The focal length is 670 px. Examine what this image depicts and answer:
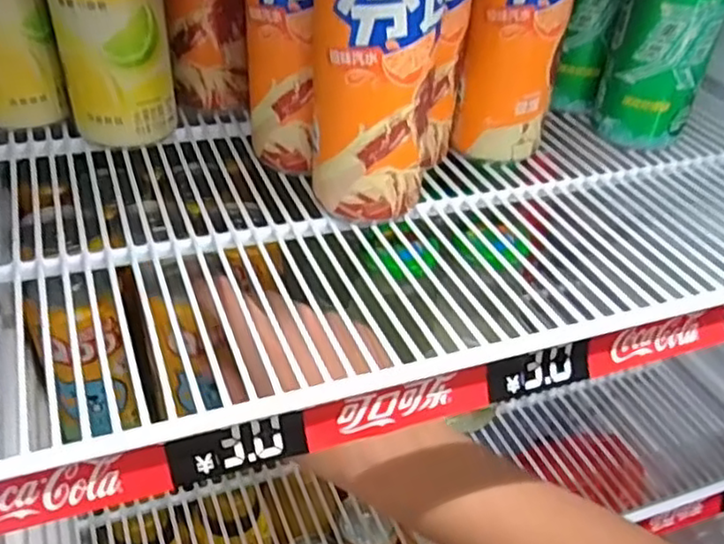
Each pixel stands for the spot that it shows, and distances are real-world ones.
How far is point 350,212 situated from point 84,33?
0.530 feet

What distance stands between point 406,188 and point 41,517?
0.719 ft

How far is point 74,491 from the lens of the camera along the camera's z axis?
21.7 cm

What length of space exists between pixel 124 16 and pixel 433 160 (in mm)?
177

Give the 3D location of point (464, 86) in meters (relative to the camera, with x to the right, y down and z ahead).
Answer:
(0.058, -0.101, 0.392)

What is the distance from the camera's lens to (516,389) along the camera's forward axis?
0.275m

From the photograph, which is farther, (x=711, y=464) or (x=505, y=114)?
(x=711, y=464)

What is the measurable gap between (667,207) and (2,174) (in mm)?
448

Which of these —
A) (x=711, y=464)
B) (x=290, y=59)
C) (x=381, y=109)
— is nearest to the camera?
(x=381, y=109)

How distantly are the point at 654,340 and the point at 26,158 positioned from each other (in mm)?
342

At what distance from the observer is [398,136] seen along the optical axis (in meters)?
0.322

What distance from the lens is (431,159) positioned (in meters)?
0.394

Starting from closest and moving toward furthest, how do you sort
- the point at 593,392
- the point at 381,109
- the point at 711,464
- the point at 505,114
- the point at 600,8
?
1. the point at 381,109
2. the point at 505,114
3. the point at 600,8
4. the point at 711,464
5. the point at 593,392

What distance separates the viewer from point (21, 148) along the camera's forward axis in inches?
15.41

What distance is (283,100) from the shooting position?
360mm

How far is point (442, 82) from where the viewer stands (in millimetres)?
368

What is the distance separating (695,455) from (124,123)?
0.516 m

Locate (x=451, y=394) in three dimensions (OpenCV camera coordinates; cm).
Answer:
(3.6, 5.0, 26.4)

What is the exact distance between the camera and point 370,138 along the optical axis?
319 mm

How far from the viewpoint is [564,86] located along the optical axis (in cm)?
46.6

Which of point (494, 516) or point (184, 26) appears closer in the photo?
point (494, 516)

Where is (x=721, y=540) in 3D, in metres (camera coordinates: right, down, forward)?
(0.310, 0.232, 0.556)
